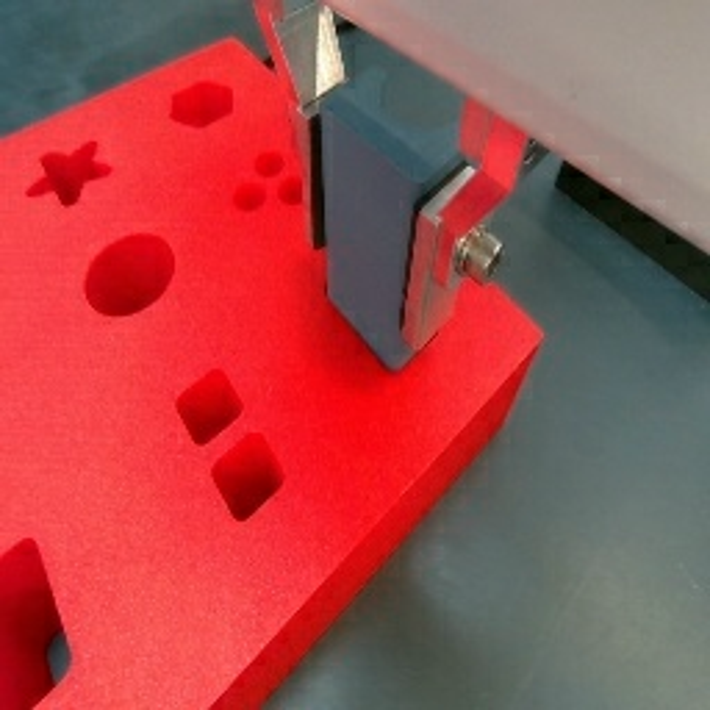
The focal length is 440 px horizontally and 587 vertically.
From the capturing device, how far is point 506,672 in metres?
0.16

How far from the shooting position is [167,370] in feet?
0.51

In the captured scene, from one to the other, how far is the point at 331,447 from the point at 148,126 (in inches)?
6.47

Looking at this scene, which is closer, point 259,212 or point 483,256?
point 483,256

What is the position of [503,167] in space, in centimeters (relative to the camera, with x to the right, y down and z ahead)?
(3.4, -3.1, 9.3)

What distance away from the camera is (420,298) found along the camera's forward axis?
0.405 feet

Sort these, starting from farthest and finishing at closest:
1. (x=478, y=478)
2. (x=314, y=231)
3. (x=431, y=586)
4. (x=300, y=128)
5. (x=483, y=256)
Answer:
(x=478, y=478) > (x=431, y=586) > (x=314, y=231) > (x=300, y=128) > (x=483, y=256)

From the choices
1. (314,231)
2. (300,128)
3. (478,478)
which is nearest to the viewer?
(300,128)

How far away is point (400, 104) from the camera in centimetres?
32.7

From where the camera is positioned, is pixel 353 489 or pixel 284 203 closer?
pixel 353 489

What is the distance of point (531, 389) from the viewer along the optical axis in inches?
8.45

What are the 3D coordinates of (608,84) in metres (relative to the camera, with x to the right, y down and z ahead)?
(0.038, -0.030, 0.062)

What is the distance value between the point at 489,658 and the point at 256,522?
9.8cm

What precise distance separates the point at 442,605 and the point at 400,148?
129 mm

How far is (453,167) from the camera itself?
4.40 inches

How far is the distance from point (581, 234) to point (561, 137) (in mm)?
228

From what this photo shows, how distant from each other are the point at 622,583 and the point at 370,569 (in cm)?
10.4

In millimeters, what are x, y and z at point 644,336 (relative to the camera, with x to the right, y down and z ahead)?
(160, -8, 231)

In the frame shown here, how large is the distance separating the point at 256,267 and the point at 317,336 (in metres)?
0.04

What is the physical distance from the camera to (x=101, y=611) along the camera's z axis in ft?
0.38

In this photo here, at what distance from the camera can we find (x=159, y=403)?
14.8 centimetres

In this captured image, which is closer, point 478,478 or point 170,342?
point 170,342

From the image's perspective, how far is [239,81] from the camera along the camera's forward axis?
0.777 ft
